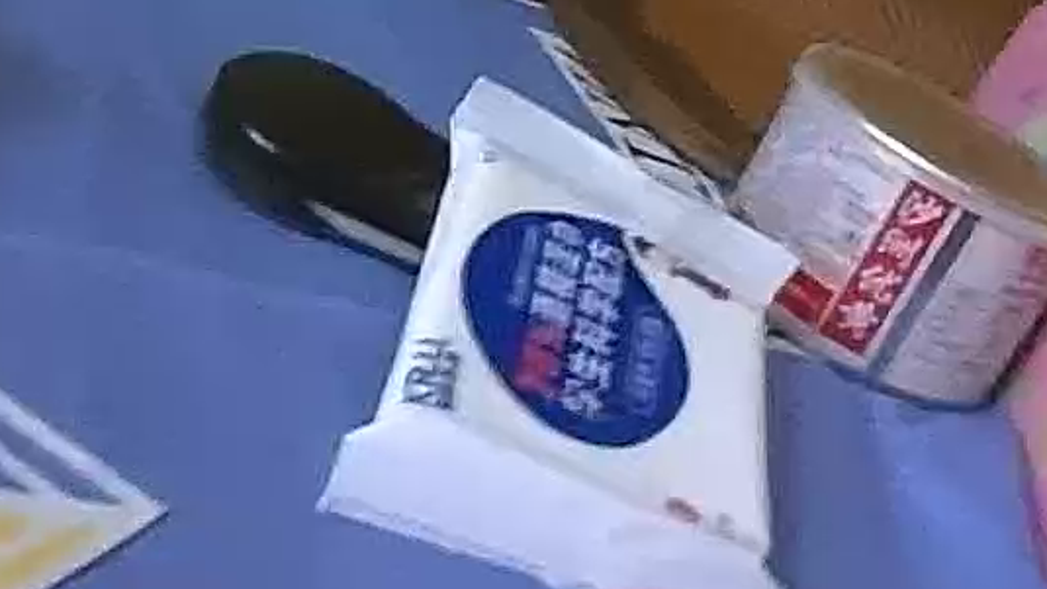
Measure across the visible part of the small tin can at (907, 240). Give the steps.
Real size: about 7.9 cm
Opposite edges: (754, 148), (1041, 320)
Size in pixels = sqrt((1041 - 754)^2 + (320 - 148)^2) = 335 px
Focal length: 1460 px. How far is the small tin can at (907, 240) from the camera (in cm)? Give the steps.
Depth = focal length * real size / size in pixels = 1460 * 7.9 / 335 = 34.4 cm
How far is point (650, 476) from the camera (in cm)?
23.5
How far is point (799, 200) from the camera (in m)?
0.333
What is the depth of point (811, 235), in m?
0.332
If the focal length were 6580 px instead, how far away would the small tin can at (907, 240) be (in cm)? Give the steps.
Depth = focal length * real size / size in pixels = 6580 * 7.9 / 335 = 155.2 cm
